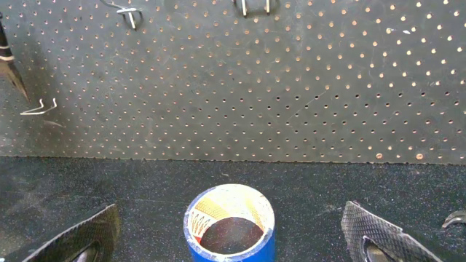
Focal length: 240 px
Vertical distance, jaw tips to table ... 15.7 cm
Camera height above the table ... 23.2 cm
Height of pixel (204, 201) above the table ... 4.7 cm
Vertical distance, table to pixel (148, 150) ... 1.8 cm
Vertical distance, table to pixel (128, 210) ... 0.0 cm
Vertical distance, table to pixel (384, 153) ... 1.8 cm
